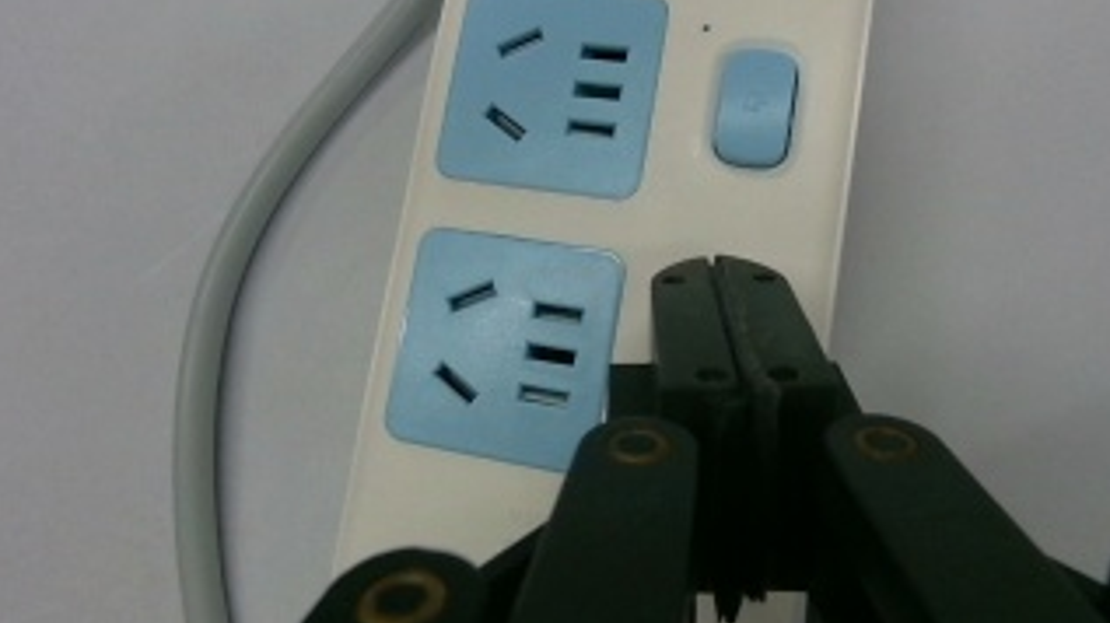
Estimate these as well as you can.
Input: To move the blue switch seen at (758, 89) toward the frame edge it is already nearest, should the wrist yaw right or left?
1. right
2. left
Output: 2
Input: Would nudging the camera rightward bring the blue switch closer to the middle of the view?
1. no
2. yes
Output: 2
